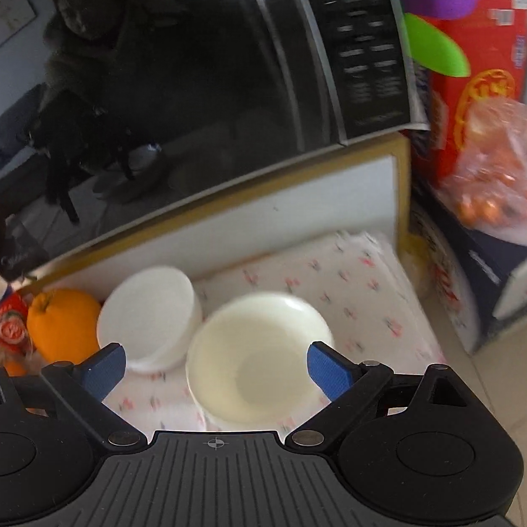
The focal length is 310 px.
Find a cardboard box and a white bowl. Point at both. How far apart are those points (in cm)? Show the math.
Cardboard box: pixel (483, 271), depth ≈ 32.7 cm
White bowl: pixel (249, 380), depth ≈ 25.6 cm
Difference across the image ≈ 36.3 cm
Depth difference = 32.7 − 25.6 = 7.1 cm
Total distance = √(difference across the image² + depth difference²) = √(36.3² + 7.1²) = 37.0 cm
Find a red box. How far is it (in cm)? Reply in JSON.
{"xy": [433, 150], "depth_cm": 37.7}
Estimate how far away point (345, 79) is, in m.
0.184
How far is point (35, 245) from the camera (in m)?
0.267
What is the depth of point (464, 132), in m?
0.313
